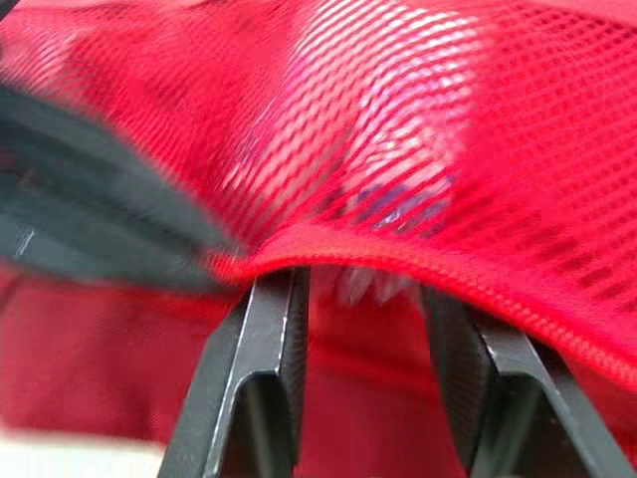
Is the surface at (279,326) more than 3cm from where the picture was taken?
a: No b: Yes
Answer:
b
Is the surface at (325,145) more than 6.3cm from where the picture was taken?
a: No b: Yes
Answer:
b
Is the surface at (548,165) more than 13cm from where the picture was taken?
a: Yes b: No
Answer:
b
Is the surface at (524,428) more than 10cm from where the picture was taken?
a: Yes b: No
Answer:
b
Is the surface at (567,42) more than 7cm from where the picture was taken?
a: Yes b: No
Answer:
a
